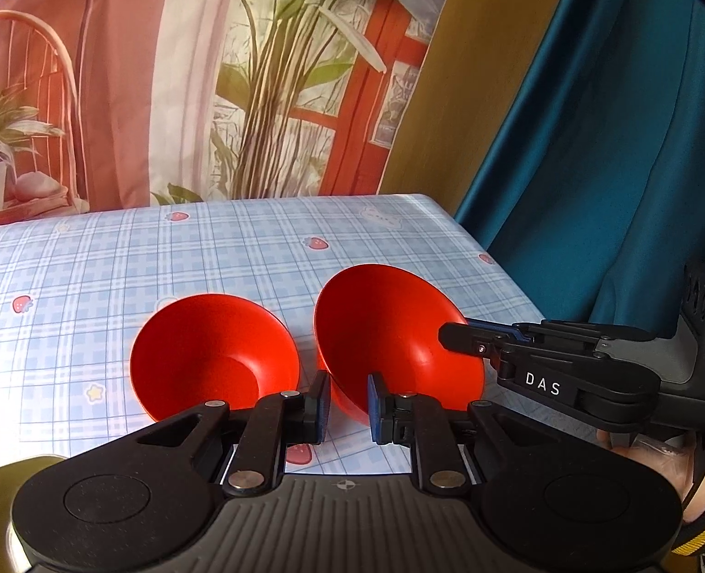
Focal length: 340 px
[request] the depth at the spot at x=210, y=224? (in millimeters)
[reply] The distance between the lens and the spot at x=210, y=224 is 406 mm.
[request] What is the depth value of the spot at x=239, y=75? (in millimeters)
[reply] The spot at x=239, y=75 lies at roughly 402 mm from the camera.
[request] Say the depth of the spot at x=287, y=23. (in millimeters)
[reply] The spot at x=287, y=23 sits 363 mm from the camera.
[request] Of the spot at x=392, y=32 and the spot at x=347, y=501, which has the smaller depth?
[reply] Of the spot at x=392, y=32 and the spot at x=347, y=501, the lower depth value goes to the spot at x=347, y=501.
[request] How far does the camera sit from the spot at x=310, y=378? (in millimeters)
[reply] Seen from the camera, the spot at x=310, y=378 lies at a depth of 289 mm.
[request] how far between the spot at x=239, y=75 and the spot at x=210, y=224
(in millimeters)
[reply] The distance separating the spot at x=239, y=75 and the spot at x=210, y=224 is roughly 222 mm.
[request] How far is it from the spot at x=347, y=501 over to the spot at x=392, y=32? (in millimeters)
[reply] Straight-line distance, the spot at x=347, y=501 to the spot at x=392, y=32: 565 mm.
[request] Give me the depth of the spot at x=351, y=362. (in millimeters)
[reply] The spot at x=351, y=362 has a depth from the camera of 216 mm.
